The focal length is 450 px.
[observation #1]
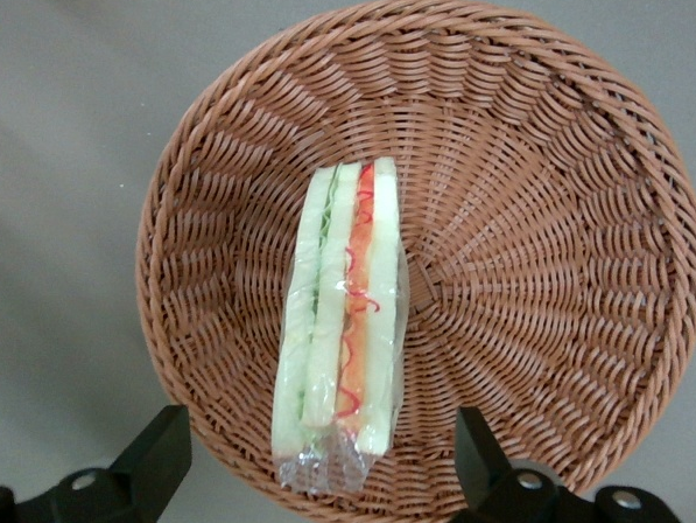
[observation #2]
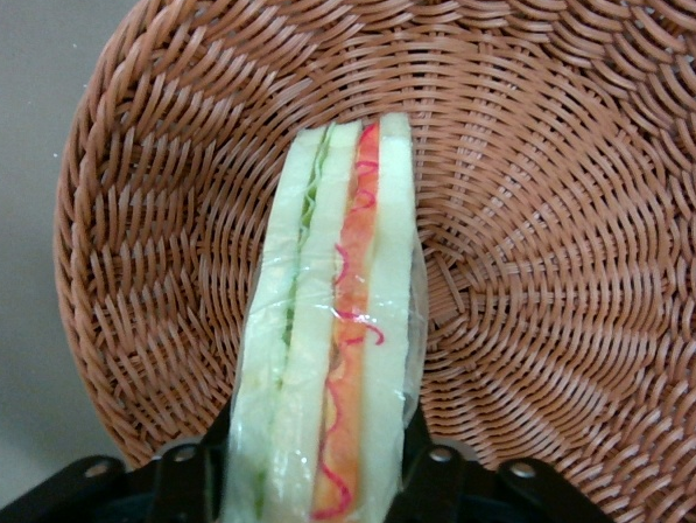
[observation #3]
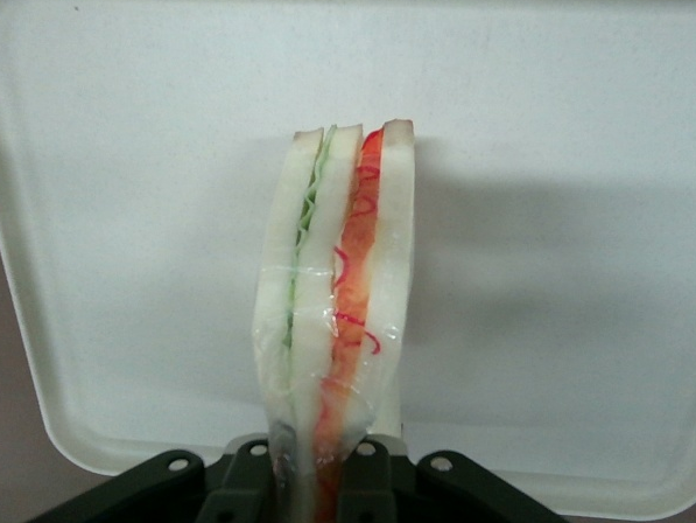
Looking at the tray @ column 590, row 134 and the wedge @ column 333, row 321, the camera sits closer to the wedge.
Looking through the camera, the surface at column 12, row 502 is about 30.9 cm away.
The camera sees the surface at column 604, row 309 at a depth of 22.0 cm.
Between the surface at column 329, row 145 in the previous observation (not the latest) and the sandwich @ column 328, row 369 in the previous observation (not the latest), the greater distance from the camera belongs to the surface at column 329, row 145 in the previous observation (not the latest).
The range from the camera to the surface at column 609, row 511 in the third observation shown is 25.3 cm.
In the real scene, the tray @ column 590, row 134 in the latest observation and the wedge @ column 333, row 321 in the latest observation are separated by 14.7 cm, point to point.
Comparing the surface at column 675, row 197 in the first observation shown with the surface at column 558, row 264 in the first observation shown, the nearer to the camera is the surface at column 675, row 197 in the first observation shown.
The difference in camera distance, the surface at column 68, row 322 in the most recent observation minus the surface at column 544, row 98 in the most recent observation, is 6.3 cm.
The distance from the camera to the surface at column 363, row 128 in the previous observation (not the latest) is 17.1 cm.
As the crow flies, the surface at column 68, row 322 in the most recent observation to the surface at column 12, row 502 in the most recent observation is 15.5 cm.
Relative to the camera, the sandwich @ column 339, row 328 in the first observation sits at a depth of 19.4 cm.
